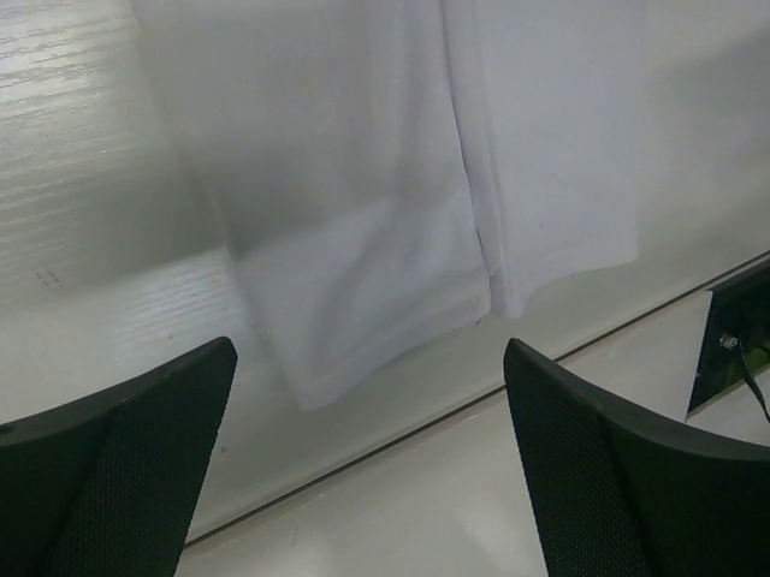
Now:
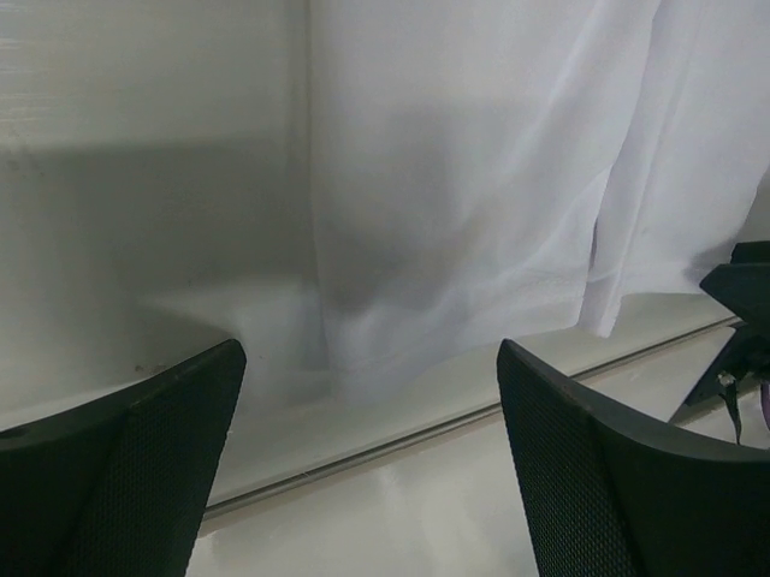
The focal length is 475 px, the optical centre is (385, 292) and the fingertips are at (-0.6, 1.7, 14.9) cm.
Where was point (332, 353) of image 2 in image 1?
[280, 366]
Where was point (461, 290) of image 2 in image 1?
[376, 305]
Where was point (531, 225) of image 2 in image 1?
[417, 243]
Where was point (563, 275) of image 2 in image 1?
[464, 276]
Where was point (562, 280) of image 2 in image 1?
[464, 280]
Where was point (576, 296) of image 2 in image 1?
[481, 290]
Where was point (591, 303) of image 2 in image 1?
[496, 293]
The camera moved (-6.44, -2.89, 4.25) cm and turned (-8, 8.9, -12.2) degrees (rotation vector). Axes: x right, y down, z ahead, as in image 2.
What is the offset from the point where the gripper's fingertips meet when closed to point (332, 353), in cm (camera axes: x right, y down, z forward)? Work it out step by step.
Same point in image 1: (280, 366)
Lens distortion: small
Corrected for the turn = (280, 366) rotated by (8, -8.9, 12.2) degrees = (194, 269)
Parallax in x = 194 - 332 = -138 px
Pixels from centre = 194 - 385 = -191 px
Depth = (focal length * move right - pixels from centre * move ahead) / parallax = (475 * (-6.44) - (-191) * 4.25) / (-138) = (-3059 - (-811.75)) / (-138) = -2247.25 / (-138) = 16.3 cm
Right of the camera = (x - centre x) * depth / focal length = (332 - 385) * 16.3 / 475 = -1.8 cm
Down from the camera = (y - centre y) * depth / focal length = (353 - 292) * 16.3 / 475 = 2.1 cm
Offset = (right, down, depth) - fingertips = (-1.8, 2.1, 16.3) - (-0.6, 1.7, 14.9) = (-1.2, 0.4, 1.4) cm
Would closing now pinch that exact spot? maybe
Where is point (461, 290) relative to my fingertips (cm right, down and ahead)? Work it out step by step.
Same point in image 1: (376, 305)
Lens distortion: small
Corrected for the turn = (376, 305) rotated by (8, -8.9, 12.2) degrees = (306, 228)
Parallax in x = 306 - 461 = -155 px
Pixels from centre = 306 - 385 = -79 px
Depth = (focal length * move right - pixels from centre * move ahead) / parallax = (475 * (-6.44) - (-79) * 4.25) / (-155) = (-3059 - (-335.75)) / (-155) = -2723.25 / (-155) = 17.6 cm
Right of the camera = (x - centre x) * depth / focal length = (461 - 385) * 17.6 / 475 = 2.8 cm
Down from the camera = (y - centre y) * depth / focal length = (290 - 292) * 17.6 / 475 = -0.1 cm
Offset = (right, down, depth) - fingertips = (2.8, -0.1, 17.6) - (-0.6, 1.7, 14.9) = (3.4, -1.8, 2.7) cm
Would closing now pinch that exact spot? no
